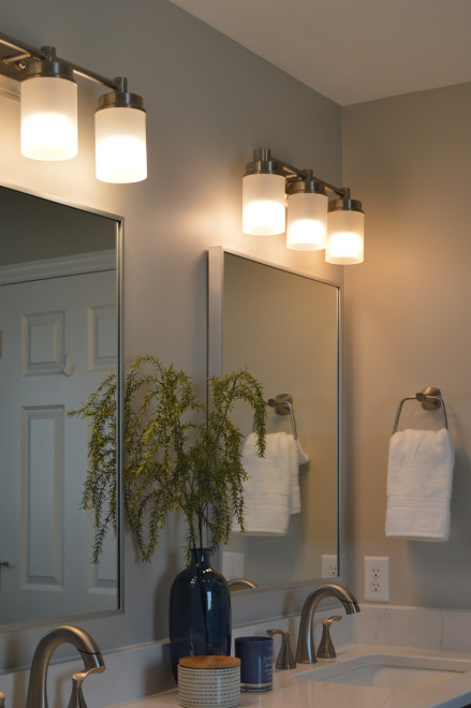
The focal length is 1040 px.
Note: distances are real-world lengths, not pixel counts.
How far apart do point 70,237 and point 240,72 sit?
846 mm

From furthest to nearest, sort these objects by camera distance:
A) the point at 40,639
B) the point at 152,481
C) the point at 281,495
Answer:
the point at 281,495 > the point at 152,481 > the point at 40,639

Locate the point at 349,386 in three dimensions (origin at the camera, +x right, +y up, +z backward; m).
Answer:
(0.33, -0.10, -3.01)

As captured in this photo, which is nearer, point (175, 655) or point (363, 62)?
point (175, 655)

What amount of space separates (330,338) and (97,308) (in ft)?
3.31

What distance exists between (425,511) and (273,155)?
3.31ft

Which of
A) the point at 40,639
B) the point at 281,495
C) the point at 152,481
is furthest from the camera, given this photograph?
the point at 281,495

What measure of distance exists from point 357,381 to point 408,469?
14.0 inches

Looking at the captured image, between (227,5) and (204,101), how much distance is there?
22 cm

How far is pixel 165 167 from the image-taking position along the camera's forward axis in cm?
236

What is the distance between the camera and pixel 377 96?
3018 mm

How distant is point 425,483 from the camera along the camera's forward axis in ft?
8.92

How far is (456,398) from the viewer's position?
2.83 meters

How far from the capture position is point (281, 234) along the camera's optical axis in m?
2.77

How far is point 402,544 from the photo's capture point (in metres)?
2.87

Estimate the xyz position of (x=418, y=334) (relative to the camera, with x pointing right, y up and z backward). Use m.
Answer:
(0.51, 0.05, -2.92)

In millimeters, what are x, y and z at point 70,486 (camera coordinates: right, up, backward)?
(-318, -254, -1986)

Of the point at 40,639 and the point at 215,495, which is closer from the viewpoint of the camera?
the point at 40,639

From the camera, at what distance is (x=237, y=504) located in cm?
237

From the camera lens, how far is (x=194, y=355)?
7.86 ft

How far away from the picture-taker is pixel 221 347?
245cm

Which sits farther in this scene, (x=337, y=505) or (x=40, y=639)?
(x=337, y=505)

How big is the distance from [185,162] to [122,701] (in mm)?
1201
